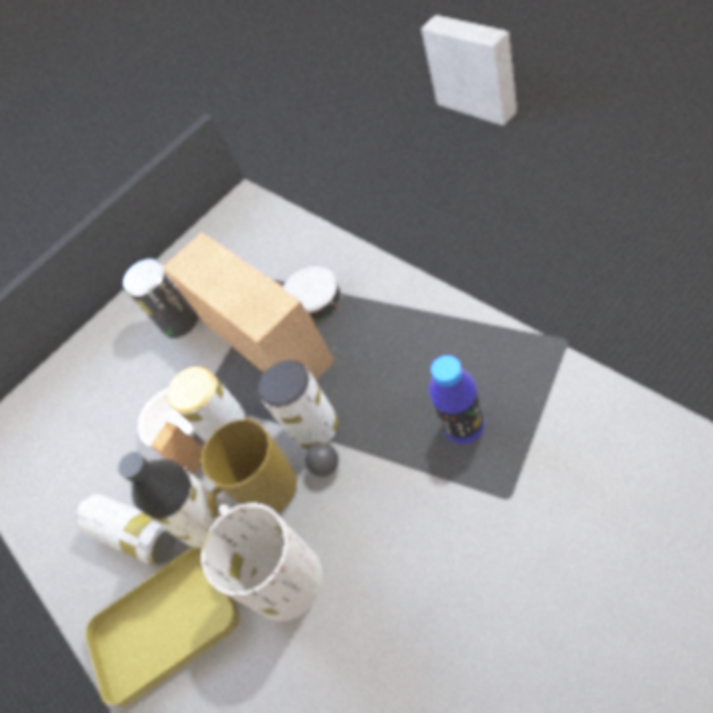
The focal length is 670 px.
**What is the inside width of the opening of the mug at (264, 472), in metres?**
0.08

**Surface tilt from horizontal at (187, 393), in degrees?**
0

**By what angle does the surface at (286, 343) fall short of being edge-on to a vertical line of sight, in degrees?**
0

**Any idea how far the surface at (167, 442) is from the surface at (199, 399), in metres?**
0.08

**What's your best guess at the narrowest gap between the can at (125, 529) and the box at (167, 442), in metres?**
0.07

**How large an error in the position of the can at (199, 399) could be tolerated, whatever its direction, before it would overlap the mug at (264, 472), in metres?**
0.04

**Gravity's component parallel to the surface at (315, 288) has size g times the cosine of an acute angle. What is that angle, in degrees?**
90

